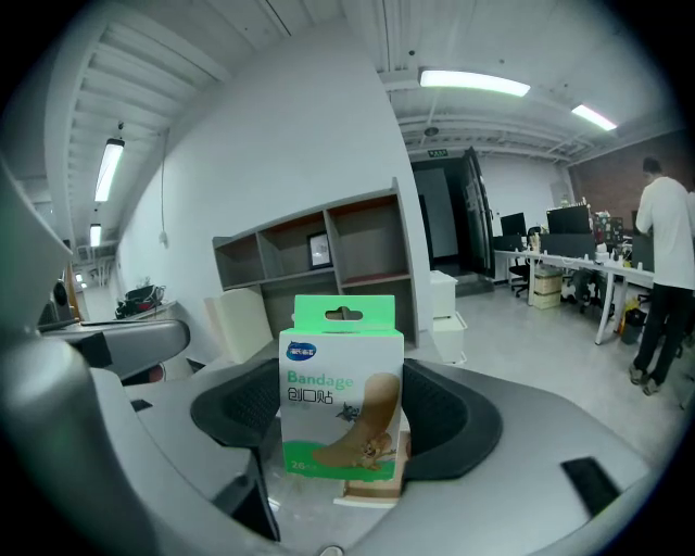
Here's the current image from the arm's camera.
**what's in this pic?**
A fisheye view of an office with a green and white bandage box at the gripper, empty-looking shelves behind it, and a person standing by a desk on the right.

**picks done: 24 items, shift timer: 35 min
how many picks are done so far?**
24 items have been picked so far.

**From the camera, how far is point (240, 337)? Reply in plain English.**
As far as I can tell, point (240, 337) is 59.5 cm from the camera.

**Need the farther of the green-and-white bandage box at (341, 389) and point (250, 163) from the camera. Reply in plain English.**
Between the green-and-white bandage box at (341, 389) and point (250, 163), the object deeper in the scene is point (250, 163).

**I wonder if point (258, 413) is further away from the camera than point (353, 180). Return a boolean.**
false

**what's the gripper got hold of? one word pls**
Box

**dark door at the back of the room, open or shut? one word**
Open

